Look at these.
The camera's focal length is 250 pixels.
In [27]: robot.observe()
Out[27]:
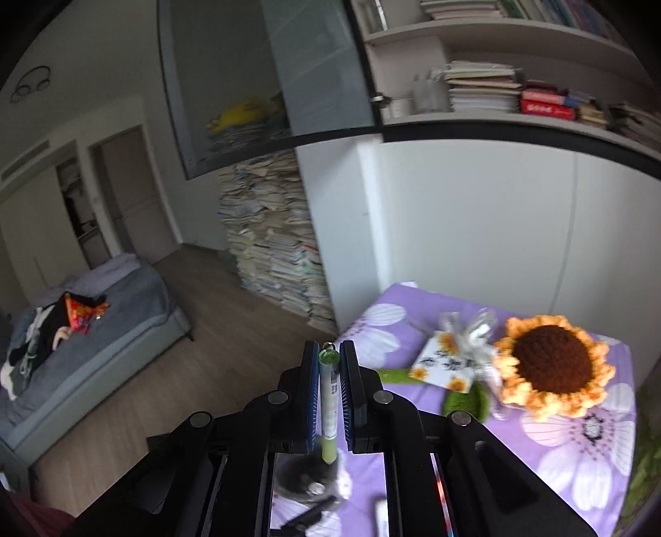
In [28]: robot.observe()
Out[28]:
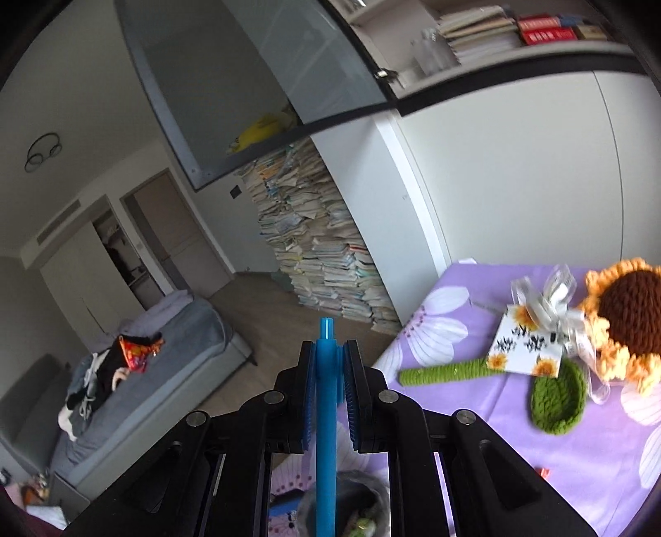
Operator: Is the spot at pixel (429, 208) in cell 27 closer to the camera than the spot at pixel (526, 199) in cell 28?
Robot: no
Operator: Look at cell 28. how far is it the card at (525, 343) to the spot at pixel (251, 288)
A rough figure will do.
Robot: 2.77 metres
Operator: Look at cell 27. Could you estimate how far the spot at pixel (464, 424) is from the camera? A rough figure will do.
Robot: 0.06 metres
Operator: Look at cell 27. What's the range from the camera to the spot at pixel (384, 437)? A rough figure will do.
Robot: 0.07 metres
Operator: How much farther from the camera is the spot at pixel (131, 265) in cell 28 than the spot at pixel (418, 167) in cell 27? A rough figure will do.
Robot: 2.57 metres
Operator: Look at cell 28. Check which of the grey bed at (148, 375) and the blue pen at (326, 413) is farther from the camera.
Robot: the grey bed
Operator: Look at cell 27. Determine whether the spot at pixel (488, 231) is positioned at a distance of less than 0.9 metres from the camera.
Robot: yes
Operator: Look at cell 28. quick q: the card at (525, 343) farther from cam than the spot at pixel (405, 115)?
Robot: no
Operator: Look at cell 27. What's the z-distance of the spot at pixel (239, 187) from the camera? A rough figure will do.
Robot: 1.18 metres
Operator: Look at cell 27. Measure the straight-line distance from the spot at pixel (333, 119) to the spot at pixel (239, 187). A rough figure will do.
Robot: 0.86 metres
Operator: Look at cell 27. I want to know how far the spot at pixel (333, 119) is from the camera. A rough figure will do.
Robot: 0.47 metres
